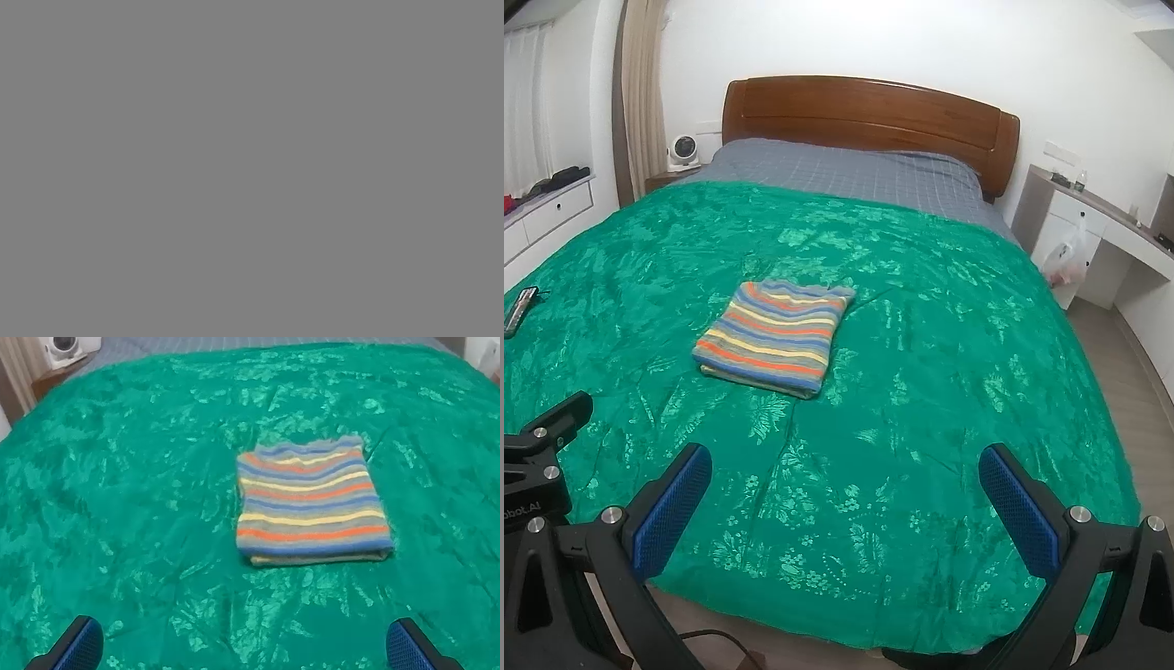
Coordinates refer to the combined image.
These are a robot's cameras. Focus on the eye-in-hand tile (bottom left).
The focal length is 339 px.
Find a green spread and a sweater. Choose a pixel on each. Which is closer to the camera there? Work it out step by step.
Green spread: at (137, 487), depth ≈ 54.3 cm
Sweater: at (312, 509), depth ≈ 42.4 cm
Compare the depths: 42.4 < 54.3
Closer to the camera: sweater
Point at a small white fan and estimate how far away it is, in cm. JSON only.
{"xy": [62, 343], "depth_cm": 176.9}
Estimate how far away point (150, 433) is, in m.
0.685
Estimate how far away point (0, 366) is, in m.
1.656
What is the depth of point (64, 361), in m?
1.813
